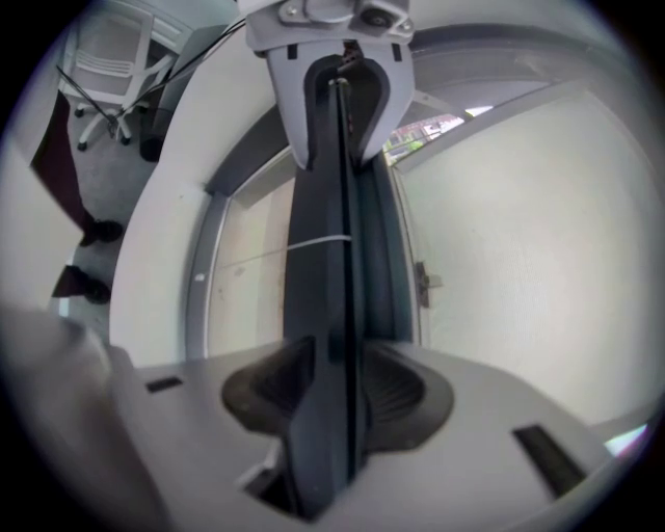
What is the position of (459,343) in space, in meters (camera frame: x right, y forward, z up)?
(0.286, 0.281, -0.189)

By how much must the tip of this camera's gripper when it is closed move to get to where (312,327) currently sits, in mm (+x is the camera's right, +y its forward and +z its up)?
(-14, 24, -5)

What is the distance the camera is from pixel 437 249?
14.21 inches

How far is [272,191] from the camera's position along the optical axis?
0.628 m

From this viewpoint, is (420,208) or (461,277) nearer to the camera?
(461,277)

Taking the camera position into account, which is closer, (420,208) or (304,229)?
(304,229)

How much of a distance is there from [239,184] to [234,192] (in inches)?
2.70

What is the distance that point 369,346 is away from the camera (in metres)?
0.097

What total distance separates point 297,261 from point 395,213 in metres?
0.102

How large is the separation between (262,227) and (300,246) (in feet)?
1.916

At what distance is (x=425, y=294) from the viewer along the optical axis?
0.344 meters

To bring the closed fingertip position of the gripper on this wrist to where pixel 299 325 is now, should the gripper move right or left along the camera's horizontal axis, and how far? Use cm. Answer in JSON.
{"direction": "left", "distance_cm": 2.7}

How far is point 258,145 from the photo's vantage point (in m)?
0.415

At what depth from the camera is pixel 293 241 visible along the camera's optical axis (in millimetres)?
166

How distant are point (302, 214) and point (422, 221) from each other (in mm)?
377

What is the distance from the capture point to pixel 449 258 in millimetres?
336

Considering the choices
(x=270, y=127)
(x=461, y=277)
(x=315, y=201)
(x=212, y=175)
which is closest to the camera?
(x=315, y=201)

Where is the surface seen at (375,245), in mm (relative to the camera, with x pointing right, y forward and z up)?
(32, 122, 13)

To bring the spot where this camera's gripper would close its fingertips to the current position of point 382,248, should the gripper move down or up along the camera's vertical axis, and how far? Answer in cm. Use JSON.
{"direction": "up", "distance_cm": 6.3}

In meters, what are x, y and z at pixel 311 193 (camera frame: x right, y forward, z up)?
(-0.027, 0.163, 0.075)

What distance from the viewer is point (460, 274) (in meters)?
0.310

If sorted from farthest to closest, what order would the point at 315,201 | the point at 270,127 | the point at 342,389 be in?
the point at 270,127, the point at 315,201, the point at 342,389

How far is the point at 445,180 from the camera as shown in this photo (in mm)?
362

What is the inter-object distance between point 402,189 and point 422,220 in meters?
0.126

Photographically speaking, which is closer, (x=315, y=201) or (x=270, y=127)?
(x=315, y=201)

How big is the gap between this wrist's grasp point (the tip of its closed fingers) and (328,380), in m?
0.045

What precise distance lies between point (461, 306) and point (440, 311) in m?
0.054
